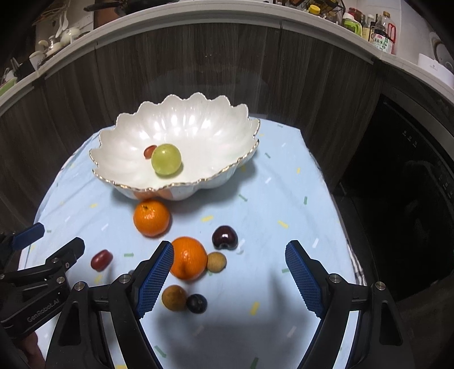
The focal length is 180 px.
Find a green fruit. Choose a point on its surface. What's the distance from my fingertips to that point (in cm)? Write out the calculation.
Where the fingertips would meet: pixel (230, 244), depth ~ 12.9 cm
Green fruit: pixel (165, 159), depth ~ 24.2 cm
Ahead = object depth - fingertip depth = 24.2 - 12.9 = 11.3 cm
Right of the fingertips ~ -9.4 cm
Down from the fingertips ~ -9.0 cm
Total distance = sqrt(ahead**2 + right**2 + down**2) = sqrt(11.3**2 + (-9.4)**2 + (-9.0)**2) = 17.2 cm
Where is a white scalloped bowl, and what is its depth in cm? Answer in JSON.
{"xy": [227, 178], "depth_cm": 21.4}
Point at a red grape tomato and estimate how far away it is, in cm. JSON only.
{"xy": [100, 259], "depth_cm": 16.4}
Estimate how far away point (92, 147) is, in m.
0.323
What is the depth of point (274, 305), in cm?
15.6
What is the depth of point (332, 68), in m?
0.379
